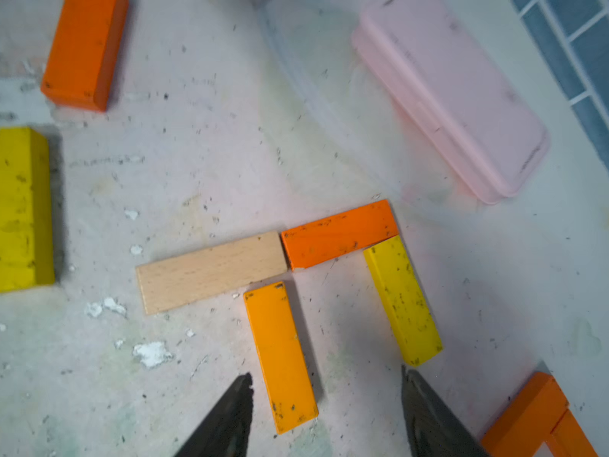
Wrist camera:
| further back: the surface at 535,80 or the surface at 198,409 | surface at 535,80 |
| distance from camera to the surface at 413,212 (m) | 0.221 |
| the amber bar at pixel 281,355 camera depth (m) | 0.170 |
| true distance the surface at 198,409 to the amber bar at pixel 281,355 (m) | 0.061 |
